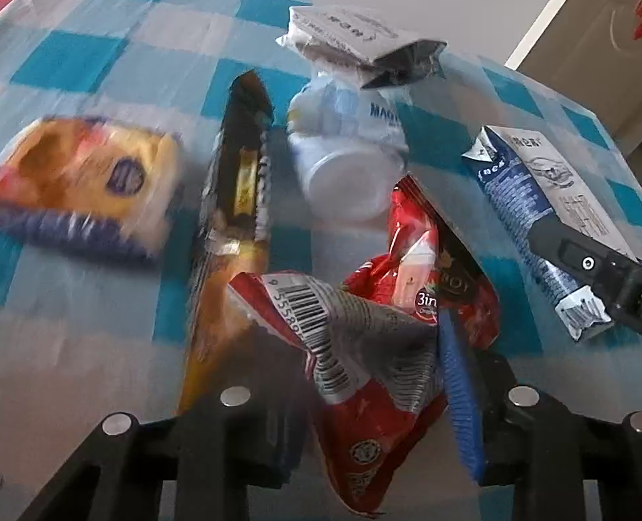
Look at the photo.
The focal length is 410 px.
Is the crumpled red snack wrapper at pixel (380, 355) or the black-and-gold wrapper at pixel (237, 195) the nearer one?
the crumpled red snack wrapper
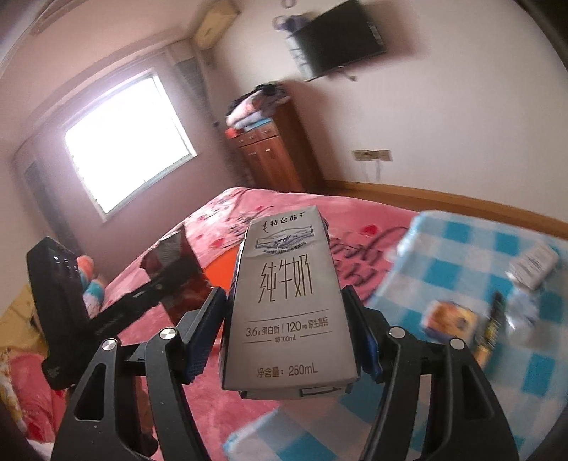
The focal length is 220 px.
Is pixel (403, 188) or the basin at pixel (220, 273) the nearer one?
the basin at pixel (220, 273)
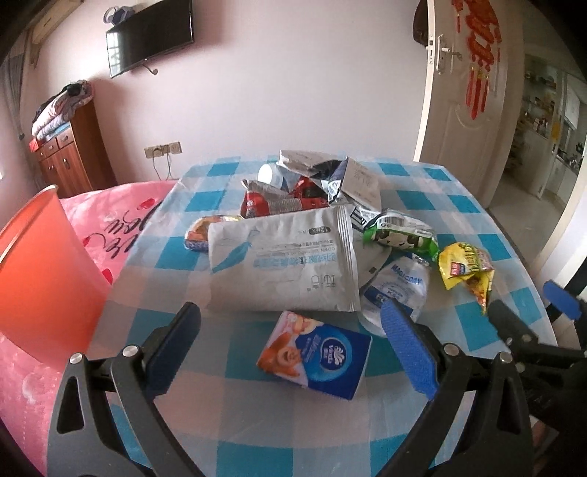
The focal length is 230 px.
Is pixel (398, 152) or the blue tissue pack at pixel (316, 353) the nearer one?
the blue tissue pack at pixel (316, 353)
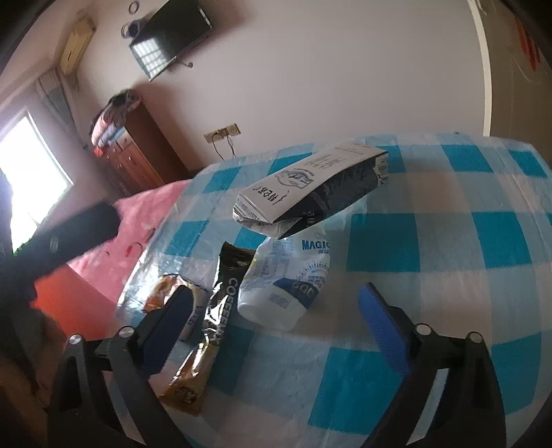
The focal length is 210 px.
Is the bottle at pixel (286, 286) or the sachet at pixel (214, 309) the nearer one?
the bottle
